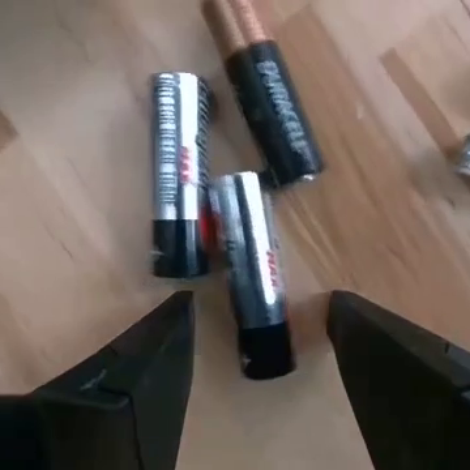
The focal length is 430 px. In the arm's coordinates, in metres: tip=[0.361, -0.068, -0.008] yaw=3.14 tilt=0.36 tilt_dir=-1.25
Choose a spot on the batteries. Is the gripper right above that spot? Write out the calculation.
Batteries: at (248, 266)
Going straight down, the gripper lands at: (271, 308)
Gap right in the picture ≈ -0.005 m
Gap up in the picture ≈ 0.011 m
Picture right, in the arm's axes = (cos(yaw), sin(yaw)) = (cos(3.14), sin(3.14)) = (-1.000, 0.002)
Picture up, in the arm's axes = (-sin(yaw), cos(yaw)) = (-0.002, -1.000)
Move = gap right * picture right + gap up * picture up = -0.005 * (-1.000, 0.002) + 0.011 * (-0.002, -1.000) = (0.005, -0.011) m
New position = tip + move = (0.361, -0.068) + (0.005, -0.011) = (0.366, -0.079) m
Distance to move = sqrt(0.005^2 + (-0.011)^2) = 0.012 m
Lined up (within 0.02 m)? 0.012 < 0.02, so yes
